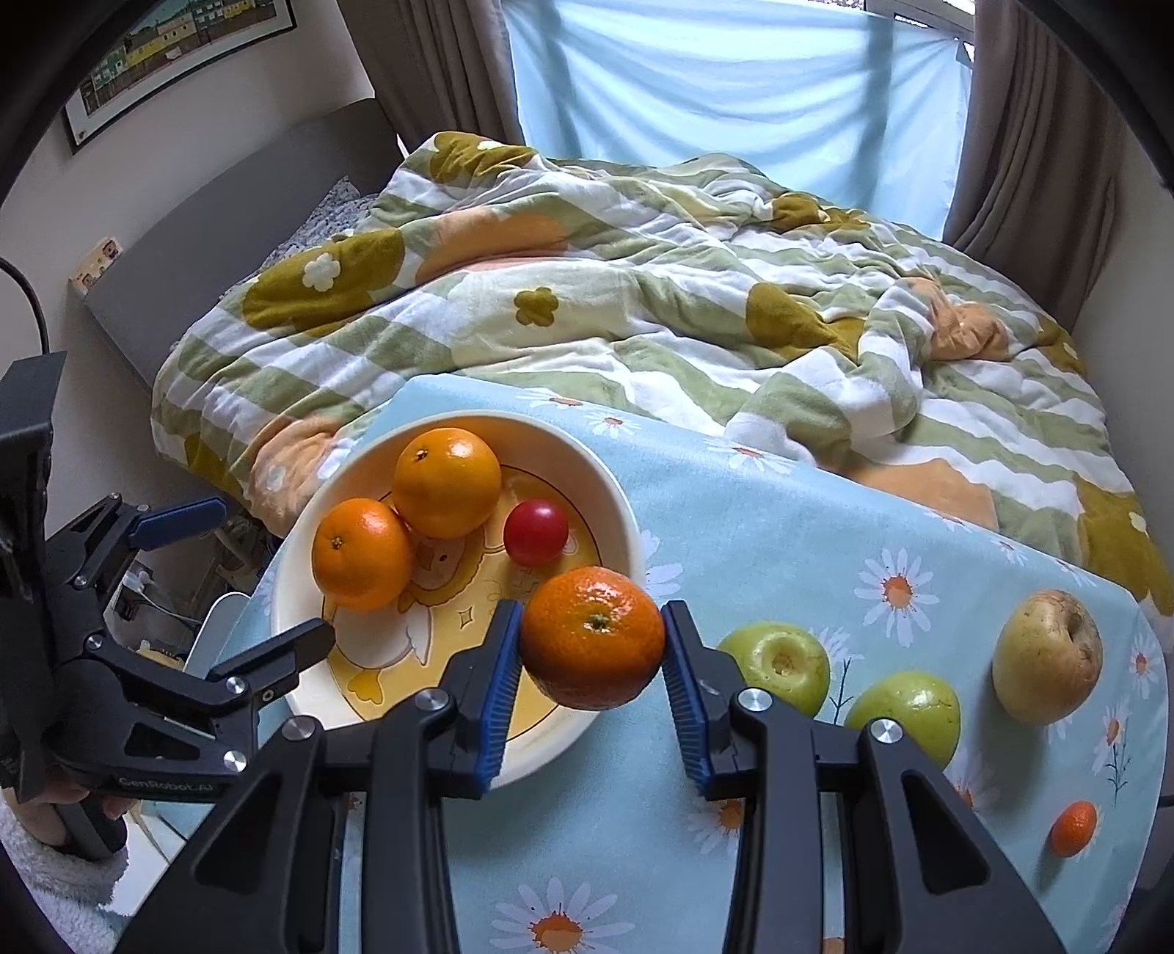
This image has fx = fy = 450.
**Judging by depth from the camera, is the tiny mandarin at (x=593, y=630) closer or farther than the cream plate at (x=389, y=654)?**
Closer.

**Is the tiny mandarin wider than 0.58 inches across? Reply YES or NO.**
YES.

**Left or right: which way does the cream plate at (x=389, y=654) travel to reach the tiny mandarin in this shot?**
Right.

